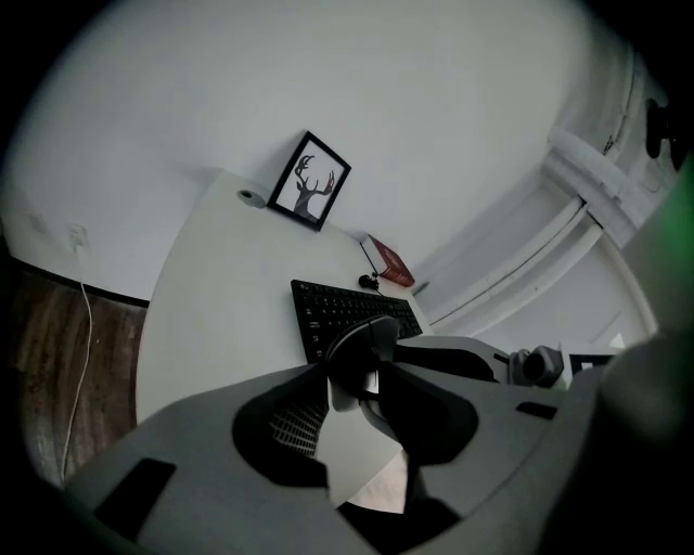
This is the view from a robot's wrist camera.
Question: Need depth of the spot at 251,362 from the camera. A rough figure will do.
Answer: The spot at 251,362 lies at roughly 14 cm from the camera.

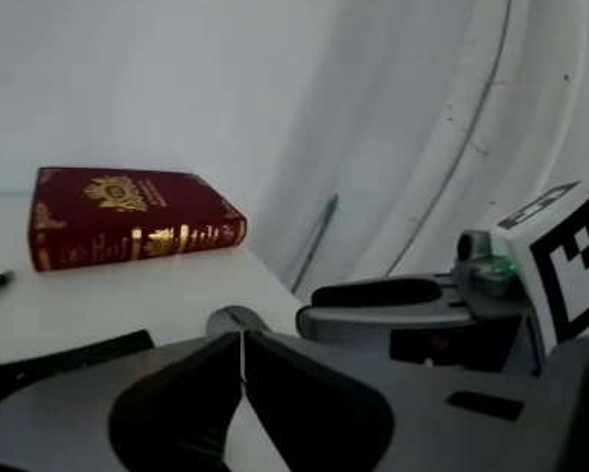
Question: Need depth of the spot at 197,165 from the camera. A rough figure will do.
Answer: The spot at 197,165 lies at roughly 40 cm from the camera.

